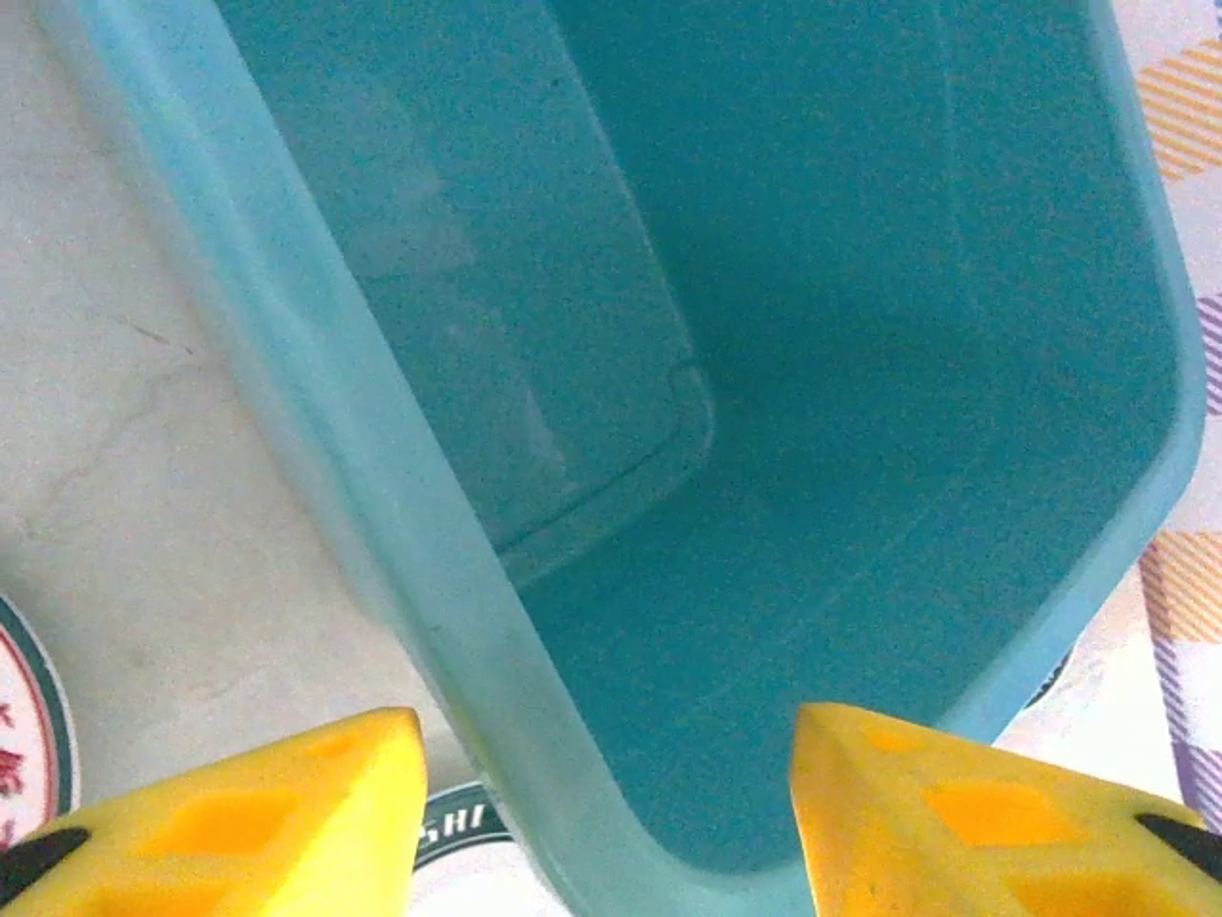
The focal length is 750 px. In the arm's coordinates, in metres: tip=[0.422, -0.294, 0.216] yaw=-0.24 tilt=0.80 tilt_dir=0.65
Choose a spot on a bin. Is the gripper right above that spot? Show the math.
Bin: at (718, 362)
Where the gripper would land: (549, 724)
Offset right in the image ≈ 0.166 m
Offset up in the image ≈ 0.110 m
Image right, in the arm's axes = (cos(yaw), sin(yaw)) = (cos(-0.24), sin(-0.24)) = (0.971, -0.238)
Image up, in the arm's axes = (-sin(yaw), cos(yaw)) = (0.238, 0.971)
Move = offset right × image right + offset up × image up = 0.166 × (0.971, -0.238) + 0.110 × (0.238, 0.971) = (0.187, 0.067) m
Target = tip + move = (0.422, -0.294) + (0.187, 0.067) = (0.609, -0.227) m
Length of the move = √(0.187² + 0.067²) = 0.199 m
Lined up (within 0.02 m)? 0.199 ≥ 0.02, so no
